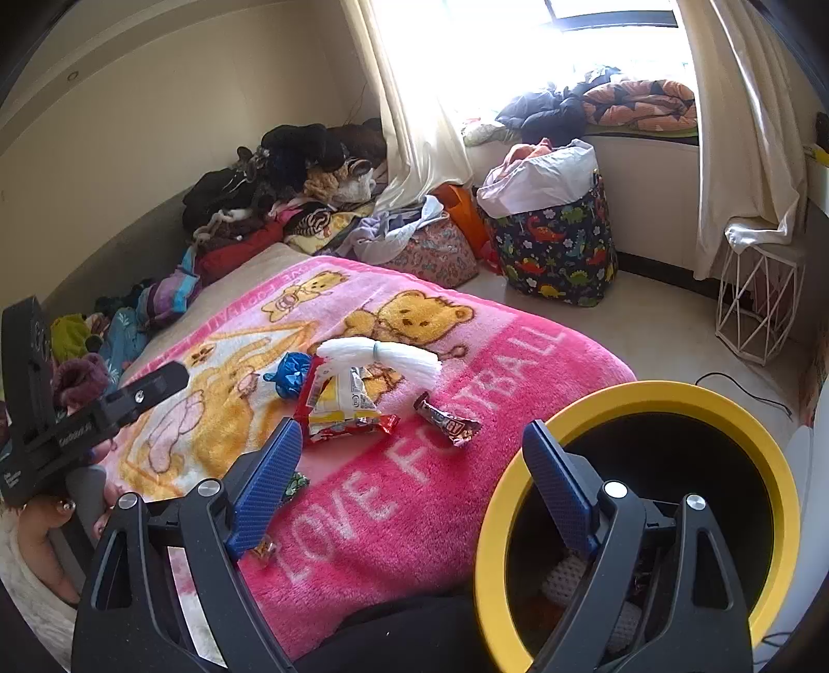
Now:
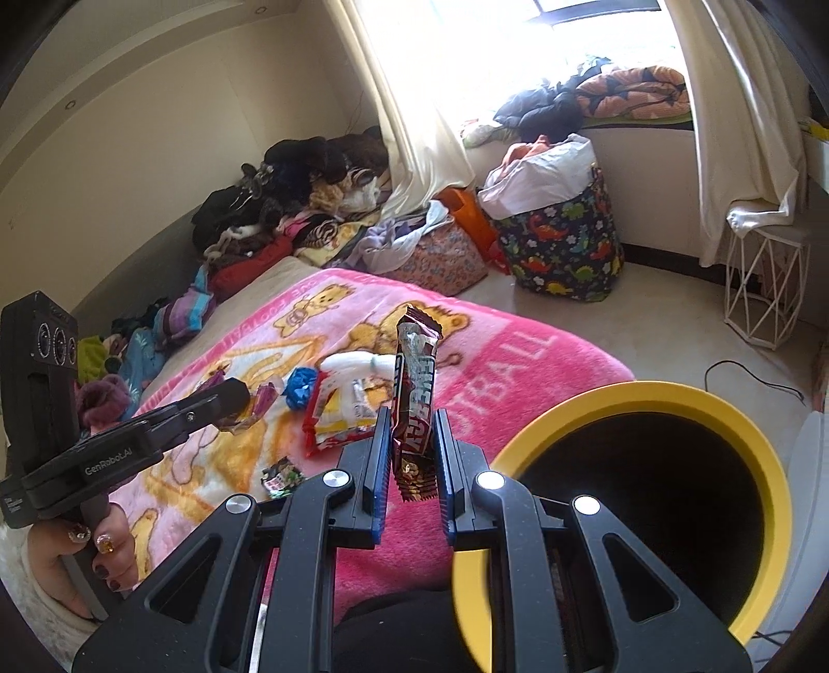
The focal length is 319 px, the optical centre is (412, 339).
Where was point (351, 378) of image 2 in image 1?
[349, 365]
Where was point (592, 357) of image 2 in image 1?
[600, 357]
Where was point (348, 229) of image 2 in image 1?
[341, 218]
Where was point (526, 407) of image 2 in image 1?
[538, 403]
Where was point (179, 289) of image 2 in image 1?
[165, 269]
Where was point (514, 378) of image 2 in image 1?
[524, 373]
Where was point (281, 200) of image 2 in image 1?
[274, 185]
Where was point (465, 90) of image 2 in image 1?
[469, 89]
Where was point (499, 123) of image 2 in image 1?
[501, 123]
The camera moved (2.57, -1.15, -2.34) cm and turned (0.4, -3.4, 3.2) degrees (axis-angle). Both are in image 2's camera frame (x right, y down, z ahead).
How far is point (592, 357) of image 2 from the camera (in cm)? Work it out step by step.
Same point in image 1: (600, 357)
Lens distortion: too large to triangulate
Depth by eye ≈ 33.4 cm
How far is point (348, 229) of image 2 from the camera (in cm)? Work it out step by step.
Same point in image 1: (341, 218)
Lens distortion: too large to triangulate
Depth by eye ≈ 172.1 cm
